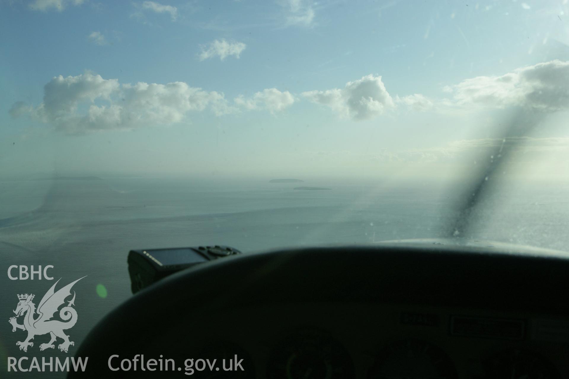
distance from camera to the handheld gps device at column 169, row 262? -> 0.581 meters
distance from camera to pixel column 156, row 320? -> 0.433 meters
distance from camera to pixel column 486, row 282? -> 0.436 meters
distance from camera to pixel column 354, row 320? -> 0.465 meters
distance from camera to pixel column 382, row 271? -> 0.437 meters
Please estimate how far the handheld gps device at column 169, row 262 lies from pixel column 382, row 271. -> 0.261 meters
